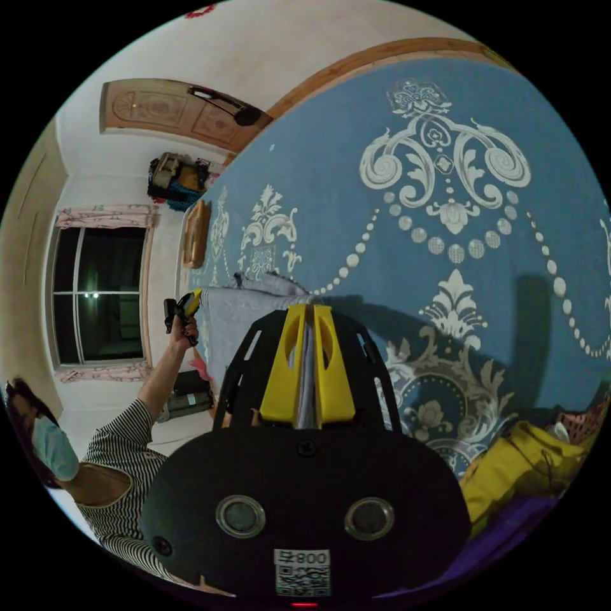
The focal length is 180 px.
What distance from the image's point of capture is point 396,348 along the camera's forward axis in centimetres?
19.1

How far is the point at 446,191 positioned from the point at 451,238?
60 millimetres

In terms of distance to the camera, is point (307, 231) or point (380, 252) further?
point (307, 231)

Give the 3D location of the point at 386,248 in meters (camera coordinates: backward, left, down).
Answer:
(-0.197, -0.096, -0.076)

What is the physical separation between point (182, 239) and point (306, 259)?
44.56 inches

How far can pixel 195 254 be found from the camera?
0.744 meters

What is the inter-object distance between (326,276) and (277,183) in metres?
0.278

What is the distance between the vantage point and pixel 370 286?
0.214m

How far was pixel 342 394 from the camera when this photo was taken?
66 millimetres

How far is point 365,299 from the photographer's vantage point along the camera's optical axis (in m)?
0.221

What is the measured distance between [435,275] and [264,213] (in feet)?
1.271

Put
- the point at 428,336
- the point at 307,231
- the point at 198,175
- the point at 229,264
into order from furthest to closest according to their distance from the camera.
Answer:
the point at 198,175, the point at 229,264, the point at 307,231, the point at 428,336

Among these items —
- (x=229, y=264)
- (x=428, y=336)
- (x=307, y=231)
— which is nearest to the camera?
(x=428, y=336)

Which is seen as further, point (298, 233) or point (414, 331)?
point (298, 233)

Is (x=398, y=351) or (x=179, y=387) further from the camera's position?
(x=179, y=387)

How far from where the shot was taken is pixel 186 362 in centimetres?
274.7

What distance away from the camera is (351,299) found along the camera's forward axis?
236 millimetres

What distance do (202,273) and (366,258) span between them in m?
0.865

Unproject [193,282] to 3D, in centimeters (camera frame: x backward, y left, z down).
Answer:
(-96.5, 70.9, -17.4)

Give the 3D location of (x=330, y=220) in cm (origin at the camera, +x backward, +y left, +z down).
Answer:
(-25.5, -3.6, -14.1)

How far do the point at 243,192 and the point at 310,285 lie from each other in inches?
17.30

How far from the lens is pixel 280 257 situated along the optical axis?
348 millimetres

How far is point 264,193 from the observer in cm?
39.0
